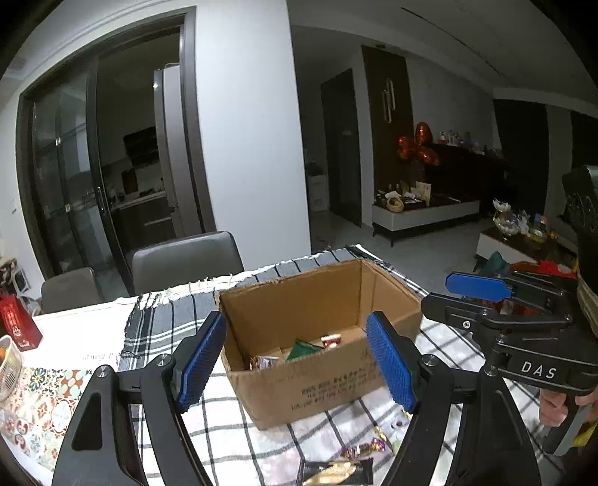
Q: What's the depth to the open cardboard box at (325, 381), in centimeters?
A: around 22.3 cm
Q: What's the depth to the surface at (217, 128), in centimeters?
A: around 110.1 cm
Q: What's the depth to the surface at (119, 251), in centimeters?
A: around 123.9 cm
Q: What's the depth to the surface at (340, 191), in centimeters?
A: around 322.3 cm
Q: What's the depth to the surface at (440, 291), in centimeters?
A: around 153.4 cm
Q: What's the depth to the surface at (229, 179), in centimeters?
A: around 124.3 cm
